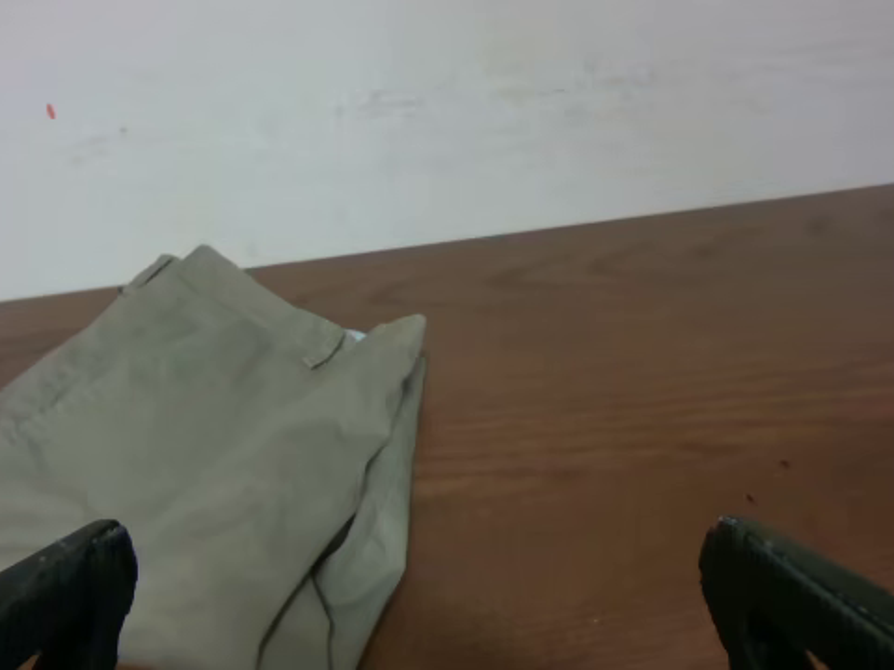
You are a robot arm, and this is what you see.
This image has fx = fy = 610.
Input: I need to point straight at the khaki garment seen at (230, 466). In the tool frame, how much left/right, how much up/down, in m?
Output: The sideways and vertical offset from the gripper's axis to the khaki garment seen at (230, 466) is 0.093 meters left and 0.116 meters down.
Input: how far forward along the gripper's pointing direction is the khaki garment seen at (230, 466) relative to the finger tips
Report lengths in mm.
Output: The khaki garment seen at (230, 466) lies ahead of the gripper tips, along the gripper axis, by 168 millimeters.
